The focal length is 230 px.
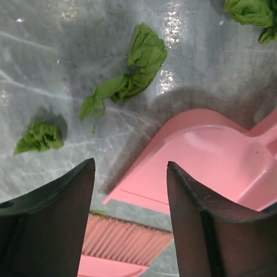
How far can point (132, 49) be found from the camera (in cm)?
14.1

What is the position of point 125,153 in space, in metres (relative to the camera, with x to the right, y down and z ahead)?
(-0.011, 0.013, 0.192)

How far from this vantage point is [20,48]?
140 mm

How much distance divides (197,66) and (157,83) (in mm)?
31

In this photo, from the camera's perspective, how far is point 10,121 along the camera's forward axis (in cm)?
16.6

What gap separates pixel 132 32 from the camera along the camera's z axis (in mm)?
141

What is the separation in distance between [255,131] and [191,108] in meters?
0.05

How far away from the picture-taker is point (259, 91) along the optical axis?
0.17 metres

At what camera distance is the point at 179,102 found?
6.77 inches

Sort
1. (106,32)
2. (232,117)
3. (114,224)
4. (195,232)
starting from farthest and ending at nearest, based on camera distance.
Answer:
(114,224) → (232,117) → (106,32) → (195,232)

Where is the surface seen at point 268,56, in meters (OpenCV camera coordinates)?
(0.093, -0.058, 0.159)

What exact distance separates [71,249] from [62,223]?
0.02 m

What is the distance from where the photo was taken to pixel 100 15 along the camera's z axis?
5.29 inches

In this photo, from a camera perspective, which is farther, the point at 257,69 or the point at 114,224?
the point at 114,224

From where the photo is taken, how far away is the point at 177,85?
164 mm

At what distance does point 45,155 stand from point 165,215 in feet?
0.46

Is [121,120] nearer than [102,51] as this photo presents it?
No
